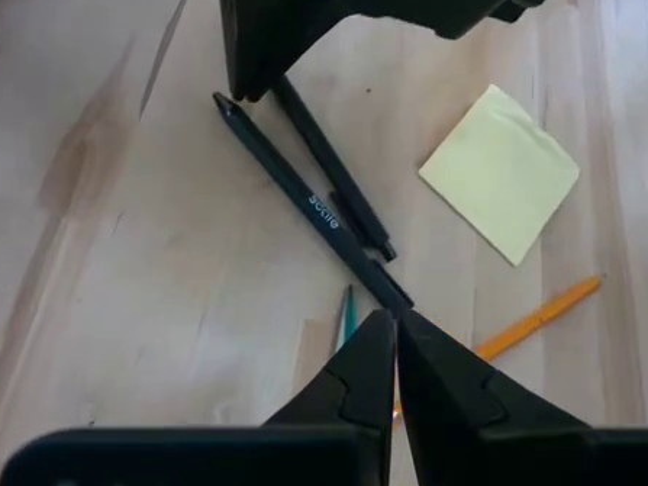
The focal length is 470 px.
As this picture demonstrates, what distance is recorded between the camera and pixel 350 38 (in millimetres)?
262

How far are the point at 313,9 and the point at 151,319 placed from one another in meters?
0.130

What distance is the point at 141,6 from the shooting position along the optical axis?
22.0cm

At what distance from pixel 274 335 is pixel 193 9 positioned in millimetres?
160

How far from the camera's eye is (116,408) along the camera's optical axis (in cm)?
16.8

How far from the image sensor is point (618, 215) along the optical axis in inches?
11.91

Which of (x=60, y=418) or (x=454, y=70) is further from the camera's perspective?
(x=454, y=70)

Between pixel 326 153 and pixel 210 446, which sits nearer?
pixel 210 446

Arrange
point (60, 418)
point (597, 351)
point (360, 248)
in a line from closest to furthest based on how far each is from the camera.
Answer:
point (60, 418) < point (360, 248) < point (597, 351)

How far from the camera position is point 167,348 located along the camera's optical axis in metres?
0.180

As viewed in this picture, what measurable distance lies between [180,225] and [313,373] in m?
0.082

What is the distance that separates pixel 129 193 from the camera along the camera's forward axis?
7.56 inches

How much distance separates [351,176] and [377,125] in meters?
0.041

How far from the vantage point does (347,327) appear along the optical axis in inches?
8.17

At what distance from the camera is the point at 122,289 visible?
0.180 meters

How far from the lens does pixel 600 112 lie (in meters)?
0.331

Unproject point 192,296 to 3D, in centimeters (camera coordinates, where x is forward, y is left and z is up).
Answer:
(18.9, 5.2, -2.1)

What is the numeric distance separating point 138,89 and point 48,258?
8.1cm

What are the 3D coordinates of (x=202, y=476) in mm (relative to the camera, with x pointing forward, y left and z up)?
(35, 9, -17)

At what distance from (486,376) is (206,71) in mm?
199

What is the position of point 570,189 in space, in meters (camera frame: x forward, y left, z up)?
(0.293, -0.159, 0.035)

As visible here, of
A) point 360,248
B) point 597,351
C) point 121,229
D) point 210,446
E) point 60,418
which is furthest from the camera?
point 597,351
